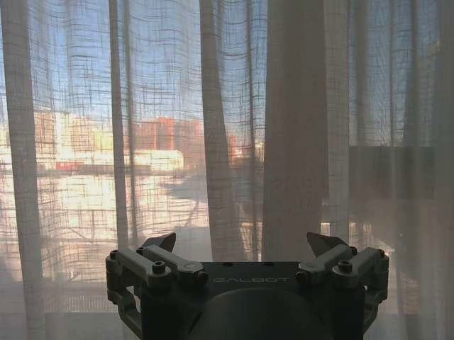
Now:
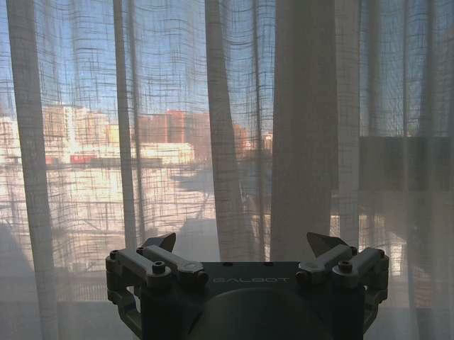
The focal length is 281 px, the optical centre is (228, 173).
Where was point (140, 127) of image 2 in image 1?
[133, 135]
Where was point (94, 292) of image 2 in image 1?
[83, 302]
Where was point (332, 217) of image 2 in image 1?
[322, 224]
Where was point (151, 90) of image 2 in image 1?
[145, 98]
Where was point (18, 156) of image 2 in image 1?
[8, 163]
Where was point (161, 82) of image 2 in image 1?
[155, 90]
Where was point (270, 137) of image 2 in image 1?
[263, 146]
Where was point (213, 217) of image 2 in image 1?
[206, 225]
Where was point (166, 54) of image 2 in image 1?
[160, 63]
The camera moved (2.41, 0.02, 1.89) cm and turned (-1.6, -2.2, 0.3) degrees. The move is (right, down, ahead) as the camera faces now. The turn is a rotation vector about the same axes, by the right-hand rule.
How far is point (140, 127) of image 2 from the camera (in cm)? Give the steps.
In image 1: (133, 135)
Lens distortion: small
With the camera's turn undone = (133, 135) rotated by (1.6, 2.2, -0.3) degrees = (144, 128)
Parallax in x = 144 - 140 = 4 px, too small to triangulate
Estimated depth: about 164.2 cm
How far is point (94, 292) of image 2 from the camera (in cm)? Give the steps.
In image 1: (83, 302)
Lens distortion: small
With the camera's turn undone = (83, 302) rotated by (1.6, 2.2, -0.3) degrees = (99, 291)
Parallax in x = 99 - 94 = 5 px, too small to triangulate
Estimated depth: about 174.3 cm
